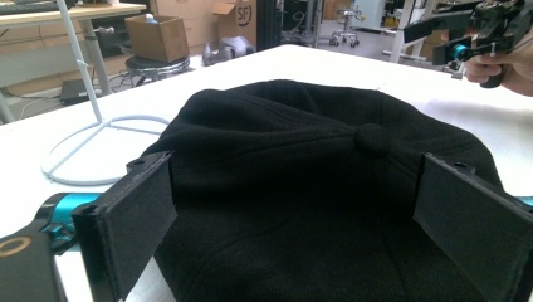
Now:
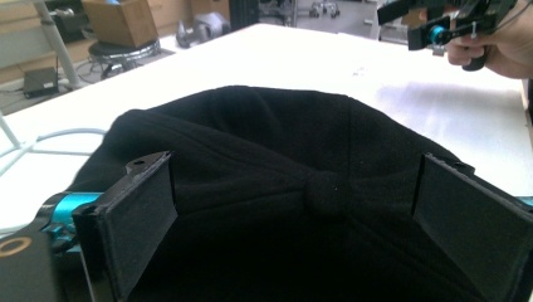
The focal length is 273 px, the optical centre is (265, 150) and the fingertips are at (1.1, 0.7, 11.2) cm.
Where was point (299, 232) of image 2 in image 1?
[350, 167]
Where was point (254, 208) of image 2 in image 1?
[317, 145]
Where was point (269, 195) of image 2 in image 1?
[328, 138]
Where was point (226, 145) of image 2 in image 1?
[286, 113]
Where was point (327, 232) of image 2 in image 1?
[371, 168]
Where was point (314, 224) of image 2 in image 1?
[362, 161]
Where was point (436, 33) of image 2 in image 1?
[459, 50]
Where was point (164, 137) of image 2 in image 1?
[238, 105]
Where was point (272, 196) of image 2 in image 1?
[330, 139]
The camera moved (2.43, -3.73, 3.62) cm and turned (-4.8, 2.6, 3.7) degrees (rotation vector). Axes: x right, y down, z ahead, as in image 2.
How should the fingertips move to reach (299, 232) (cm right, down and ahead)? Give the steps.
Match in image 1: (350, 167)
Lens distortion: small
Without the rotation = (350, 167) rotated by (4.8, -2.6, -3.7) degrees = (337, 139)
Shift in y = 139 - 232 = -93 px
Pixels from centre = 139 - 150 = -11 px
Depth = (focal length * move down - pixels from centre * move ahead) / shift = (273 * (-3.73) - (-11) * 3.62) / (-93) = (-1018.29 - (-39.82)) / (-93) = -978.47 / (-93) = 10.5 cm
Right of the camera = (x - centre x) * depth / focal length = (299 - 265) * 10.5 / 273 = 1.3 cm
Down from the camera = (y - centre y) * depth / focal length = (232 - 150) * 10.5 / 273 = 3.2 cm
From the fingertips = (right, down, depth) - fingertips = (1.3, 3.2, 10.5) - (1.1, 0.7, 11.2) = (0.2, 2.5, -0.7) cm
Between the fingers? no
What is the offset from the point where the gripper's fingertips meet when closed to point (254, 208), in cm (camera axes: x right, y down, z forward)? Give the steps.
Match in image 1: (317, 145)
Lens distortion: small
Without the rotation = (317, 145) rotated by (4.8, -2.6, -3.7) degrees = (303, 119)
Shift in y = 119 - 208 = -89 px
Pixels from centre = 119 - 150 = -31 px
Depth = (focal length * move down - pixels from centre * move ahead) / shift = (273 * (-3.73) - (-31) * 3.62) / (-89) = (-1018.29 - (-112.22)) / (-89) = -906.07 / (-89) = 10.2 cm
Right of the camera = (x - centre x) * depth / focal length = (254 - 265) * 10.2 / 273 = -0.4 cm
Down from the camera = (y - centre y) * depth / focal length = (208 - 150) * 10.2 / 273 = 2.2 cm
From the fingertips = (right, down, depth) - fingertips = (-0.4, 2.2, 10.2) - (1.1, 0.7, 11.2) = (-1.5, 1.5, -1.0) cm
Between the fingers? maybe
